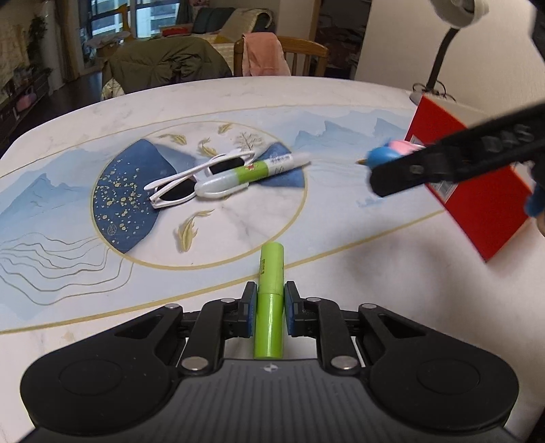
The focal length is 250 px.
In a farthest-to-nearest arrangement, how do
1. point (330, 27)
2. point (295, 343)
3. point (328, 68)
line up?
point (330, 27), point (328, 68), point (295, 343)

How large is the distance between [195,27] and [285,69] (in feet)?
10.733

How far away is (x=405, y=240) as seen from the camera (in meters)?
0.236

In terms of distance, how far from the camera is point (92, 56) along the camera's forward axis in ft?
9.676

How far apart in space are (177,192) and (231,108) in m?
0.219

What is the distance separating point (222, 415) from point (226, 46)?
2.007 m

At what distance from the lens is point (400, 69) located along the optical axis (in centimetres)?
83.5

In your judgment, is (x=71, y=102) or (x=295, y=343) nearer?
(x=295, y=343)

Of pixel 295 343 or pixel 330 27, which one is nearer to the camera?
pixel 295 343

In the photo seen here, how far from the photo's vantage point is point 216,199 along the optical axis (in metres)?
0.246

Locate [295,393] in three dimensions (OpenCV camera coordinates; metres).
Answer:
(0.006, 0.038, 0.049)

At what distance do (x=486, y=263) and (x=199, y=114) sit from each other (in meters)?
0.460

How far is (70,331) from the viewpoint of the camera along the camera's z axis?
0.142 meters

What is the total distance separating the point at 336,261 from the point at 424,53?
1025mm

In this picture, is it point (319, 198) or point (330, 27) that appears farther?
point (330, 27)

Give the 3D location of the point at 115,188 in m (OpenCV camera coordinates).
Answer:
(-0.172, -0.043, 0.245)

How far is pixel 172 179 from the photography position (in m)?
0.231

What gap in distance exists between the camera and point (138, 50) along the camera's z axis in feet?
2.633

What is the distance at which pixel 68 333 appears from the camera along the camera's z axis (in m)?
0.140

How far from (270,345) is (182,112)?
0.380 metres

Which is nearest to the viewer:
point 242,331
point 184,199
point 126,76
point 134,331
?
point 134,331

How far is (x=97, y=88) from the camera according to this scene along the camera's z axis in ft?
7.845

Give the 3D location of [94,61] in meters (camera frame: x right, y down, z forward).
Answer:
(-3.134, -2.955, 2.986)
